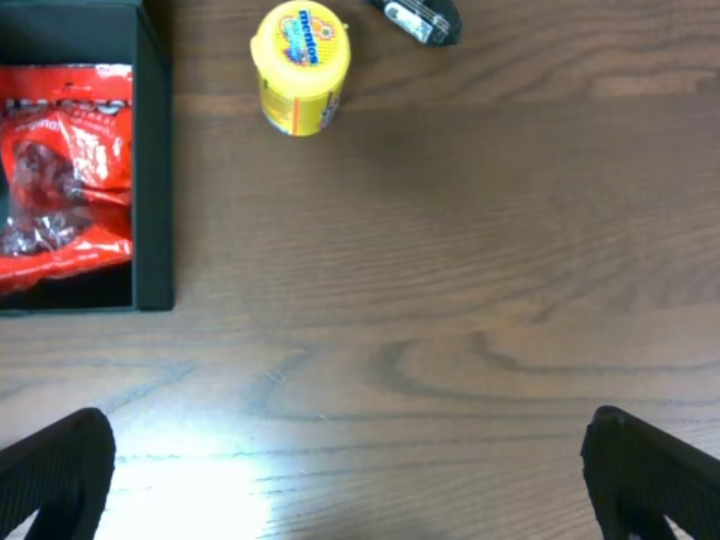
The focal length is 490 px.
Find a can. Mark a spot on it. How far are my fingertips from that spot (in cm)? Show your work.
Where the fingertips would meet: pixel (344, 446), depth ≈ 9.5 cm
Can: pixel (300, 39), depth ≈ 27.9 cm
Ahead = object depth - fingertip depth = 27.9 - 9.5 = 18.4 cm
Right of the fingertips ≈ -2.5 cm
Down from the fingertips ≈ -16.6 cm
Distance = √(ahead² + right² + down²) = √(18.4² + (-2.5)² + (-16.6)²) = 24.9 cm
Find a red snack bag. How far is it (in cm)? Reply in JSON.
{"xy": [65, 113], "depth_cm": 30.5}
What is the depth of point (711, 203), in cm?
40.8
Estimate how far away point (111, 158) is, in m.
0.310
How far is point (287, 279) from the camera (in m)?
0.359
